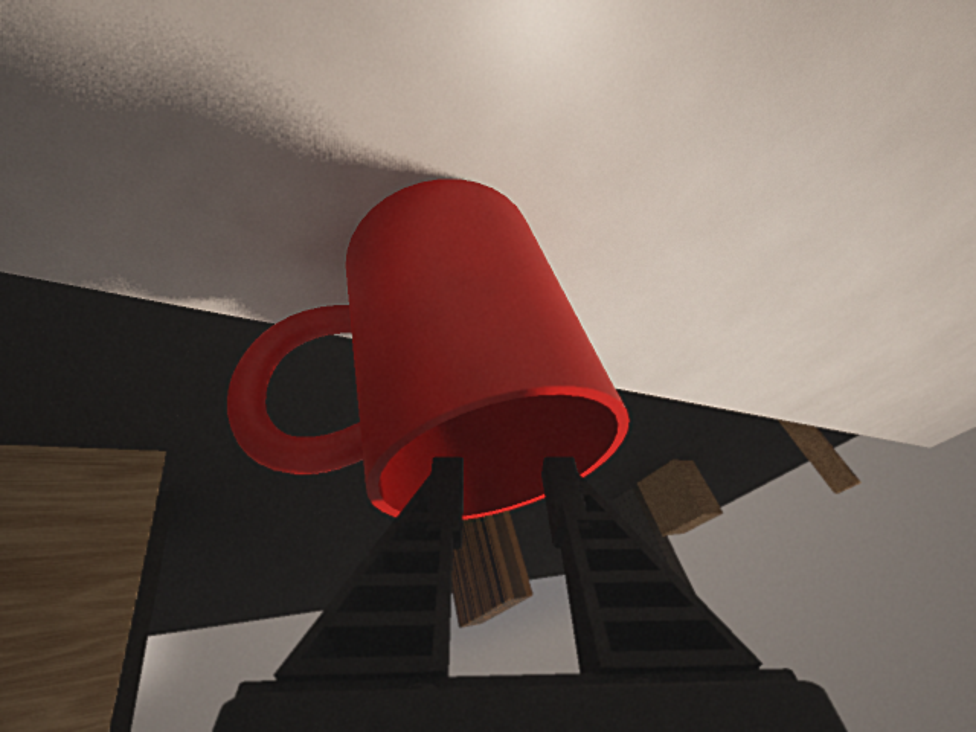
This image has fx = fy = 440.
Question: How far is the fingertip position from the point at x=237, y=211 (m)?
Answer: 0.112 m

Question: How far is the fingertip position from the mug (m)?
Answer: 0.043 m

Question: How far is the fingertip position from the point at x=877, y=26 (m)?
Answer: 0.184 m

